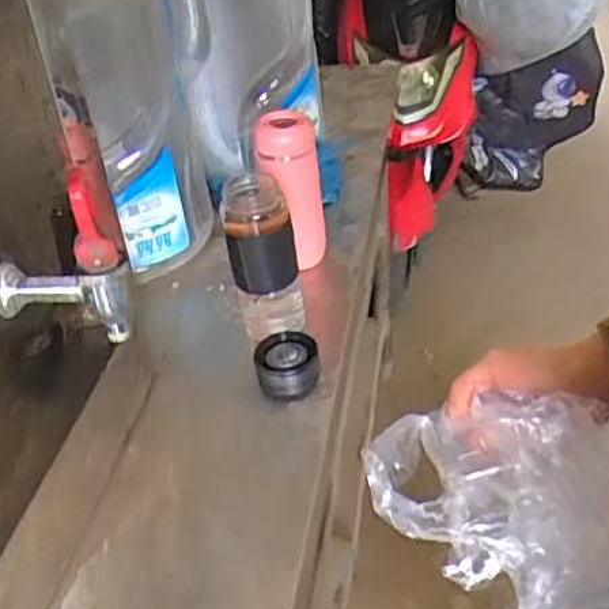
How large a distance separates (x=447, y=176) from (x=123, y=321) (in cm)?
150.9

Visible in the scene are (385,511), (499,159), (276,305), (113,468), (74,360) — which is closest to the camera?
(385,511)

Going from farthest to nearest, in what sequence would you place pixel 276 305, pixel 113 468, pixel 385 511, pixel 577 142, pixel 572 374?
1. pixel 577 142
2. pixel 276 305
3. pixel 113 468
4. pixel 572 374
5. pixel 385 511

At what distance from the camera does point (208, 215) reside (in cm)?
103.9

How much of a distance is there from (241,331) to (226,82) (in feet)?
1.14

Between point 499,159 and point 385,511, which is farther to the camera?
point 499,159

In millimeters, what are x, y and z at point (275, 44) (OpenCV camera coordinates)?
(-38, -335, 986)

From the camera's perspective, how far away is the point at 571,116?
2.14 metres

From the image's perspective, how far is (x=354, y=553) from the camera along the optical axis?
1.34 m

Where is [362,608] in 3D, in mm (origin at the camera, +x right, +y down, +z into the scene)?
(98, 515, 1323)

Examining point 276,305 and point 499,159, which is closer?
point 276,305

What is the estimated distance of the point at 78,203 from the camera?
0.49 m

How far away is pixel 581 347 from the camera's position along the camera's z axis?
20.54 inches

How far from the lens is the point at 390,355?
184.5 cm

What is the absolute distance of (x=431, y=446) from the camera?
0.53 meters

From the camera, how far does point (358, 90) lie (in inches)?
53.47

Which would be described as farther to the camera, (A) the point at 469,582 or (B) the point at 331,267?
(B) the point at 331,267

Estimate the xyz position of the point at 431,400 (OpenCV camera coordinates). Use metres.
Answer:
(0.314, 0.236, 1.913)

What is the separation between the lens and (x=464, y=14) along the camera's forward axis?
164.9cm

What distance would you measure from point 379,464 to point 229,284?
55.1 cm

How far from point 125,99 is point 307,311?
338 millimetres

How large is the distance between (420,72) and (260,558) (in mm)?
1336

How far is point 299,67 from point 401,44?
0.75 meters
